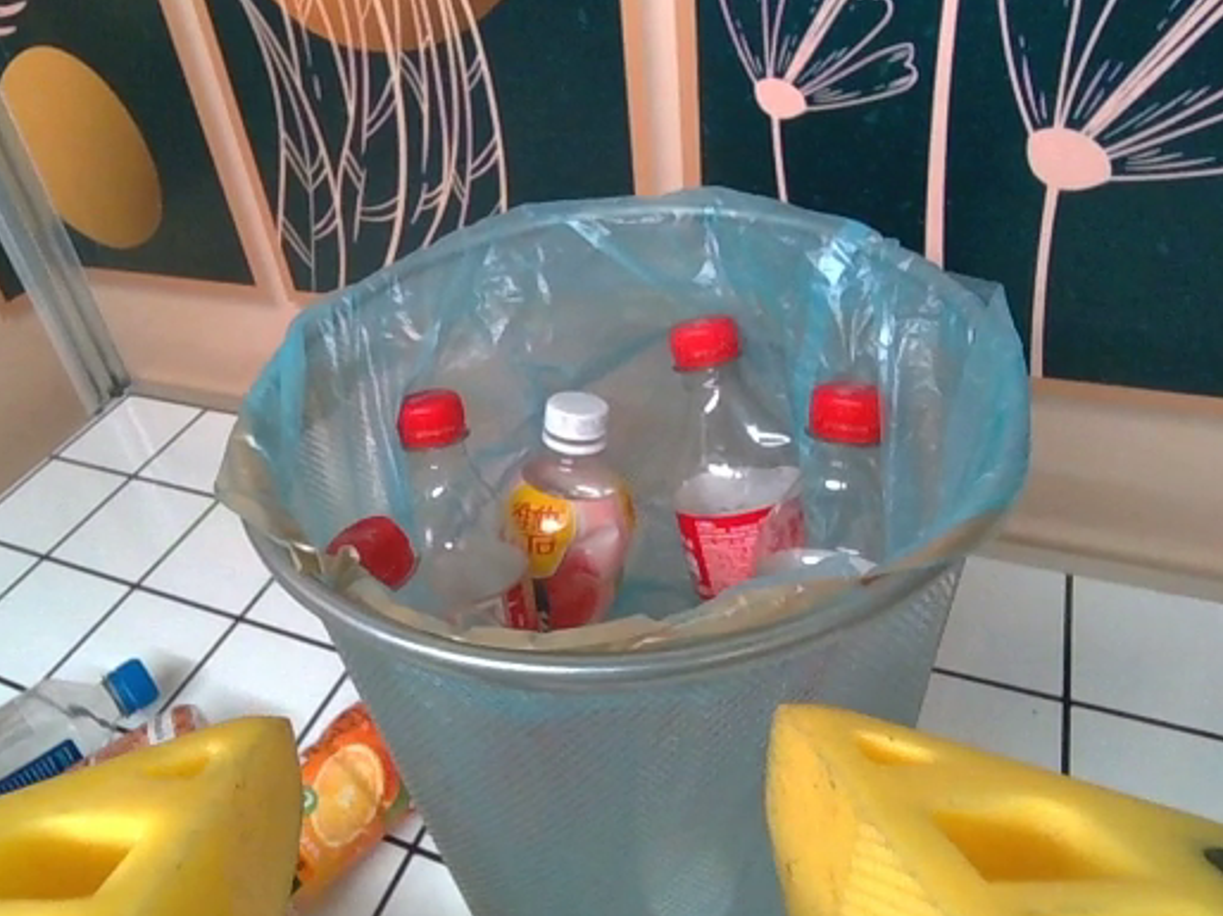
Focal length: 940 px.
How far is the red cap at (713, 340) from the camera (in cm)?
40.9
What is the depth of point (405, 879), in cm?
48.0
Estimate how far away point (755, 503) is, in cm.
42.0
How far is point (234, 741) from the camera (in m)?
0.082
